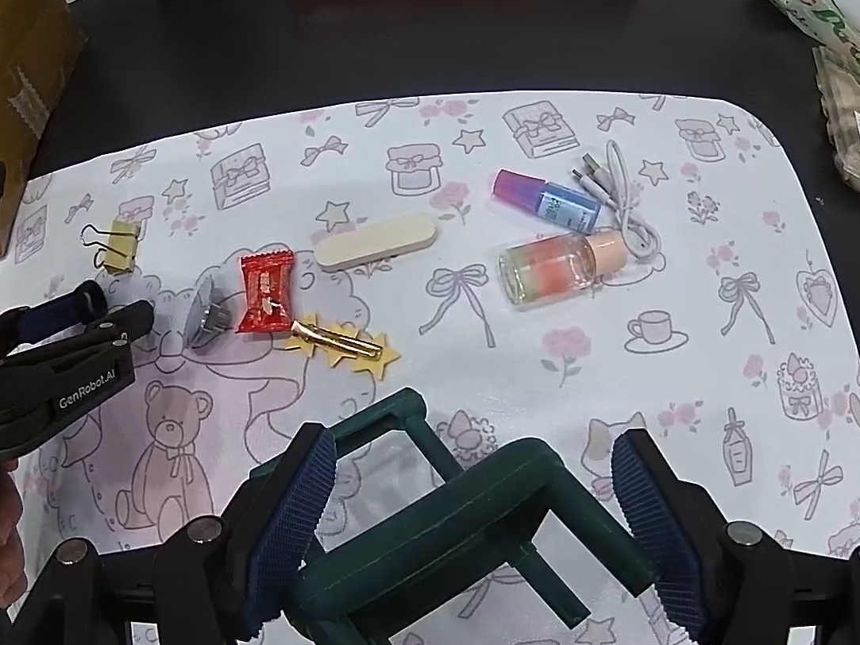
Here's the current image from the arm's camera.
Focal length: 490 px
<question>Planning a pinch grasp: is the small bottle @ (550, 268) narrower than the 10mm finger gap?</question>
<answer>No.</answer>
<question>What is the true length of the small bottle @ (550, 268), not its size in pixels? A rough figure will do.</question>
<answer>63mm.</answer>
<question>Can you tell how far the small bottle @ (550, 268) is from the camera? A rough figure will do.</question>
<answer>228mm.</answer>
